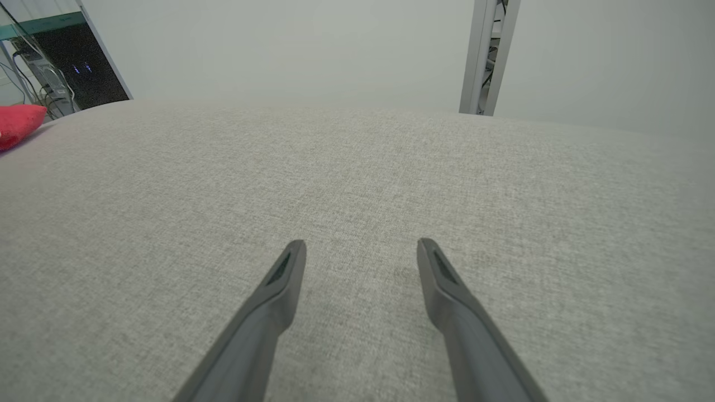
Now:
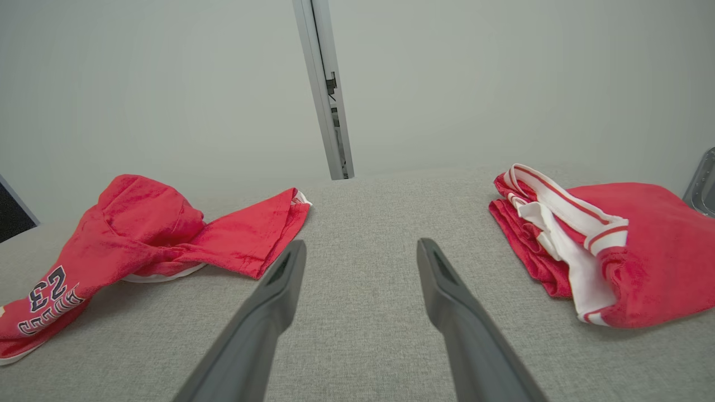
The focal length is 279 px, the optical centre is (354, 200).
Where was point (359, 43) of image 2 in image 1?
out of view
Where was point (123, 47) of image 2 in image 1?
out of view
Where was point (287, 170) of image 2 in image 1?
[398, 91]
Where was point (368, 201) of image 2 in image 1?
[602, 171]
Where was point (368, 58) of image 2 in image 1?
out of view
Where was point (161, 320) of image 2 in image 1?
[174, 324]
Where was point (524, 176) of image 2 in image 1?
out of view
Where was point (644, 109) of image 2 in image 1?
out of view
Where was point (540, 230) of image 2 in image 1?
out of view
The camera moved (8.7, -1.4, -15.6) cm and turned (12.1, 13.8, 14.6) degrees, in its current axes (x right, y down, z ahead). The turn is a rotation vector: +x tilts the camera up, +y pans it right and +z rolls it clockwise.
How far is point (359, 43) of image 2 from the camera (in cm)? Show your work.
Same point in image 1: out of view, so can't triangulate
Depth ≈ 57.1 cm
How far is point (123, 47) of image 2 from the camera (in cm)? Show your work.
Same point in image 1: out of view, so can't triangulate
Depth ≈ 57.9 cm
